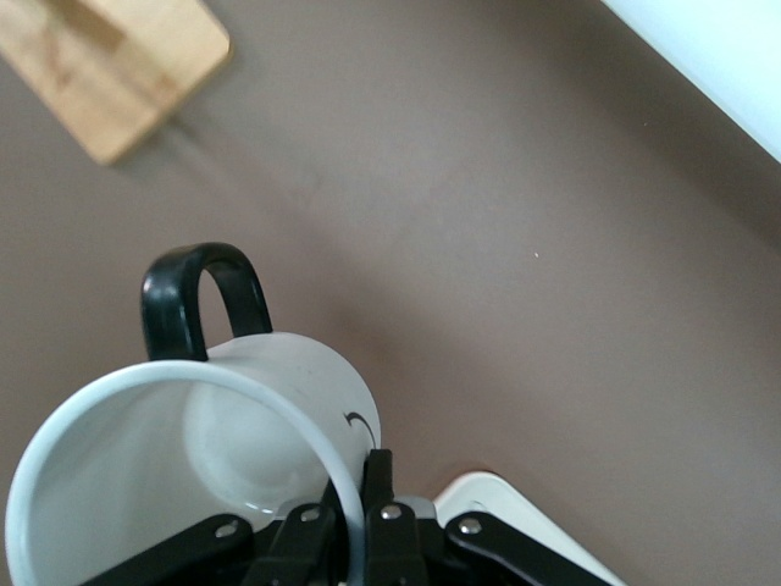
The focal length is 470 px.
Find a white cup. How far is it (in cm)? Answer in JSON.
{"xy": [179, 438], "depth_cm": 20.3}
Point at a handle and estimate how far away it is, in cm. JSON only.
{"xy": [169, 292], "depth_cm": 13.3}
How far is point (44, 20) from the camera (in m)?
0.401
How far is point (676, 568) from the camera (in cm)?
45.7
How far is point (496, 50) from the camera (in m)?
0.403
